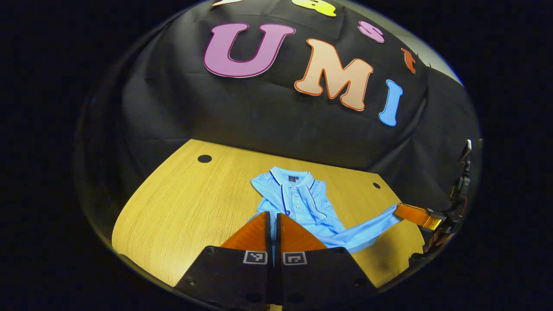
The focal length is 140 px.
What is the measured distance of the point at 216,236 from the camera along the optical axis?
0.745ft

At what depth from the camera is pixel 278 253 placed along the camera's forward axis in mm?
71

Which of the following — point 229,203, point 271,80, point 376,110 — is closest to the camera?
point 229,203

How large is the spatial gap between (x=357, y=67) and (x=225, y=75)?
49.6cm

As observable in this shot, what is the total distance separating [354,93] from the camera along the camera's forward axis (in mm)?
413

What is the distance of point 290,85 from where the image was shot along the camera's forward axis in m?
0.408

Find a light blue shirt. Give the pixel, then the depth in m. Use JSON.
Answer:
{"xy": [298, 203], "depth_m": 0.368}

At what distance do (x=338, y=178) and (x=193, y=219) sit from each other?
0.556m

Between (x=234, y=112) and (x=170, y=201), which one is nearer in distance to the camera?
(x=170, y=201)

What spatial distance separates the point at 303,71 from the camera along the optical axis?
1.231ft

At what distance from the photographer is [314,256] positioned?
0.061m

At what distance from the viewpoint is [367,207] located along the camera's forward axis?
40.8 centimetres

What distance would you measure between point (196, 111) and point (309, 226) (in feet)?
1.926

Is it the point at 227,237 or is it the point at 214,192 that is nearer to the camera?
the point at 227,237

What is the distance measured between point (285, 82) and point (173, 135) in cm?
53.2

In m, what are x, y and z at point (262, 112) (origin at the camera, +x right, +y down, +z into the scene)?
(-0.049, -0.183, 0.472)

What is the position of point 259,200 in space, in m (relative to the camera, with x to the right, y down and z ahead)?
(-0.046, 0.135, 0.358)

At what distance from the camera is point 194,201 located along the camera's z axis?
0.289 m

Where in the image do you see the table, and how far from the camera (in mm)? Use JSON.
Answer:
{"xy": [181, 216], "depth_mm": 237}
